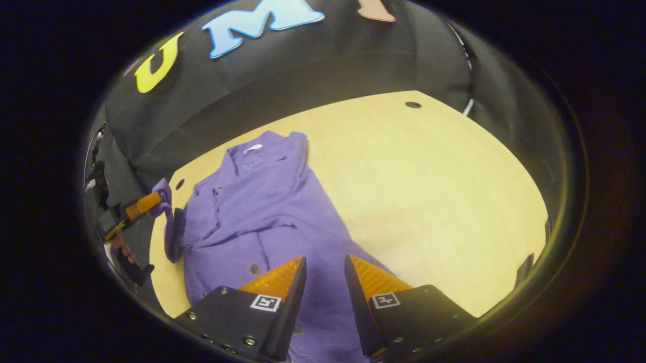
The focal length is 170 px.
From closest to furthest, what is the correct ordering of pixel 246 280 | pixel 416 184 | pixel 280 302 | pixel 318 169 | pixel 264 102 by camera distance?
pixel 280 302, pixel 246 280, pixel 416 184, pixel 318 169, pixel 264 102

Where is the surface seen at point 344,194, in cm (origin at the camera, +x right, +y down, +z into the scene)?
(3.3, 1.6, 25.9)

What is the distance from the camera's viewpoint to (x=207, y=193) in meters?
0.335

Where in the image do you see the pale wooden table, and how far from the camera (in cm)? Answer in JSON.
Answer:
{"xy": [429, 192], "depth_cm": 21.8}

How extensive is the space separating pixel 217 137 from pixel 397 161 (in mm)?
604

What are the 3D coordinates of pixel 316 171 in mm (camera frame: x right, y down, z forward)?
(-15, -31, 308)

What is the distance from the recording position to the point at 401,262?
0.544 feet

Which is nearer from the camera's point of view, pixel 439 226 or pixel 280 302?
pixel 280 302

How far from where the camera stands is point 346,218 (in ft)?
0.752

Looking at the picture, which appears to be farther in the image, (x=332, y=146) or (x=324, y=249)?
(x=332, y=146)

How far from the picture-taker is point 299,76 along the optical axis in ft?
1.279

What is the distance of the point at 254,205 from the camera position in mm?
253

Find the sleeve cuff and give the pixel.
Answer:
(162,194)

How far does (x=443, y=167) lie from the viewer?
0.239 metres

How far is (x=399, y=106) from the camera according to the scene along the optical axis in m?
0.415

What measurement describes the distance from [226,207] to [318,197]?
0.627 ft

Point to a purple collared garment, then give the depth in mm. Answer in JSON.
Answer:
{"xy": [263, 211], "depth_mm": 235}

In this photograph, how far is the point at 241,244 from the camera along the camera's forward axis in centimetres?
21.4

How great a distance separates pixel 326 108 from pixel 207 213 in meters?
0.497

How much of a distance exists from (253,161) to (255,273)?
11.52 inches
